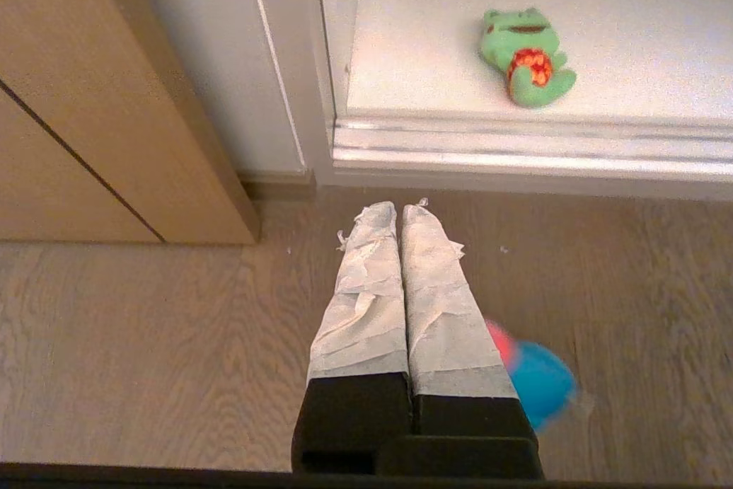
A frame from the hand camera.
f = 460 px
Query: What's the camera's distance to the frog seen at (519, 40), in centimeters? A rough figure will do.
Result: 72 centimeters
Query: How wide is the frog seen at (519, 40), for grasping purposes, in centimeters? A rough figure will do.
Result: 10 centimeters
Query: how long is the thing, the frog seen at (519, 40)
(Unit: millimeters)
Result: 175 millimeters
